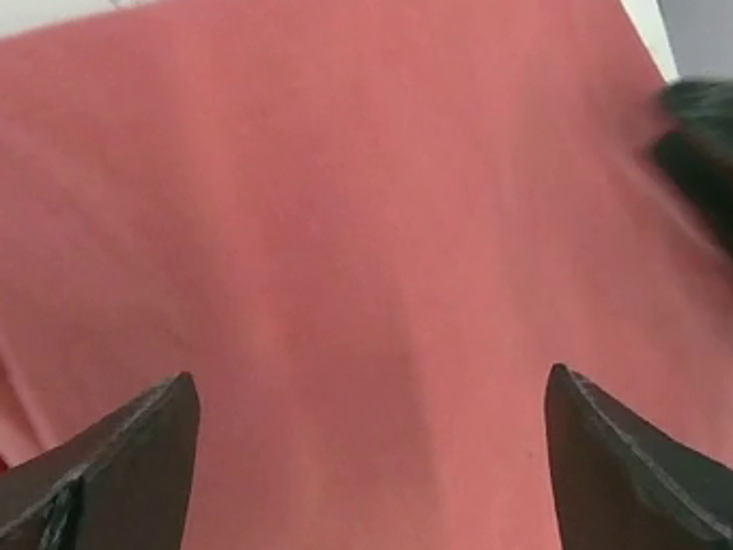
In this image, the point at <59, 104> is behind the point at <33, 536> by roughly 13 cm.
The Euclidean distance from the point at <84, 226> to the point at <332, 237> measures 7 cm.
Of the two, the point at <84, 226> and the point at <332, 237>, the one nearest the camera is the point at <84, 226>.
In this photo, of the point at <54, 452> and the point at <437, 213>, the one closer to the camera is the point at <54, 452>.
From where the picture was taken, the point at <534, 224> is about 27 cm away.
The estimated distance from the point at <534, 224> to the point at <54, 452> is 20 cm.
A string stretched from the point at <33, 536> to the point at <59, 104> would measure 16 cm.
